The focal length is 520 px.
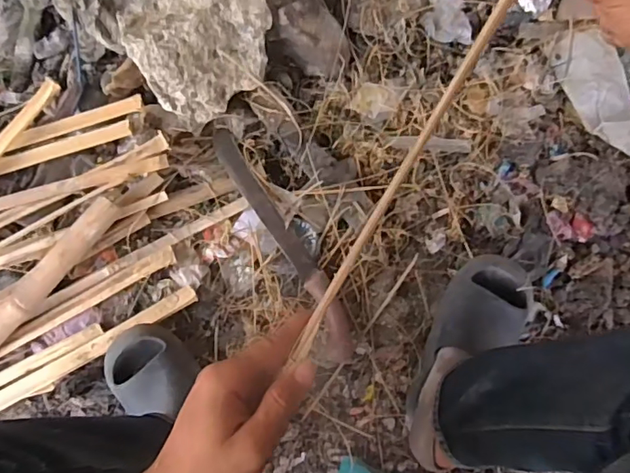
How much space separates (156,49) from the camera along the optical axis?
0.74 metres

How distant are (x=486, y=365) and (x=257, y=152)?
0.47 m

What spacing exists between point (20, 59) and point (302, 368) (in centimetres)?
77.0

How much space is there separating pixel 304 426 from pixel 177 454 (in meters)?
0.50

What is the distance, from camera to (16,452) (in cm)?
39.9

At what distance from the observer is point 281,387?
0.33 meters

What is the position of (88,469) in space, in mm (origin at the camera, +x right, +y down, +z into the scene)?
(-206, 210, 449)

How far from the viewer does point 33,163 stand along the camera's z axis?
2.653ft

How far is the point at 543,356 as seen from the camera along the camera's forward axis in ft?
1.80

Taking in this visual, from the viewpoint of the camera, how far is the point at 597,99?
84.6 cm

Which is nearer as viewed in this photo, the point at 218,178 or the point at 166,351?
the point at 166,351

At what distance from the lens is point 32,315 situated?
0.75 meters

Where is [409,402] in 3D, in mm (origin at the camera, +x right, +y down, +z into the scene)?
(140, 252, 778)

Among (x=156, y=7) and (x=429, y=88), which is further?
(x=429, y=88)

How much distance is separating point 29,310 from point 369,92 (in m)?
0.62

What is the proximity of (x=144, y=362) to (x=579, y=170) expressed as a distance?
0.71 meters

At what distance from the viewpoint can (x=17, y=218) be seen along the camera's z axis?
774 mm

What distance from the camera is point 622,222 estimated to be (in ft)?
2.62

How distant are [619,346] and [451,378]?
22.5 cm

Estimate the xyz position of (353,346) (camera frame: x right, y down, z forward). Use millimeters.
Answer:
(54, 165, 762)
